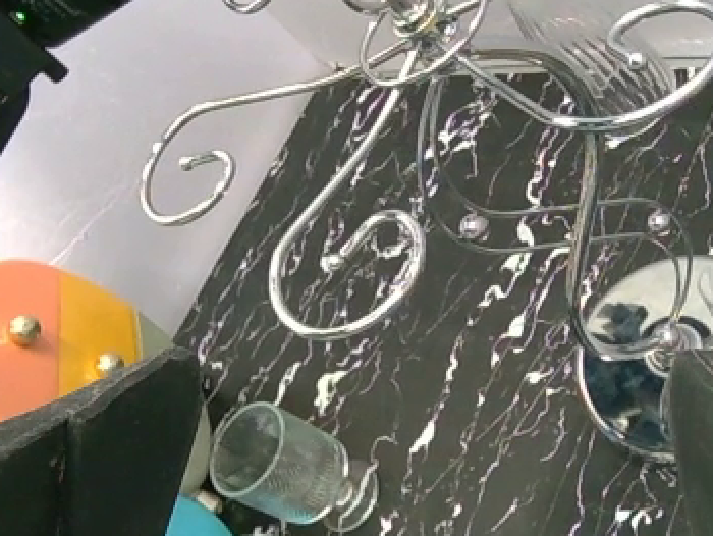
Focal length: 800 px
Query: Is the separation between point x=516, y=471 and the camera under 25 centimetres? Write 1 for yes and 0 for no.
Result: 0
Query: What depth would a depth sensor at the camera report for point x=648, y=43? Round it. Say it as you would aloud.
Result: sixty-six centimetres
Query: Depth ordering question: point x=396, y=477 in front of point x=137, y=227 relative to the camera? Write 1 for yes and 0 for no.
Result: 1
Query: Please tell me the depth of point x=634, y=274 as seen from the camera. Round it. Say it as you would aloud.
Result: fifty-four centimetres
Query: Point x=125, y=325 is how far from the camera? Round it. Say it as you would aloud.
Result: seventy-four centimetres
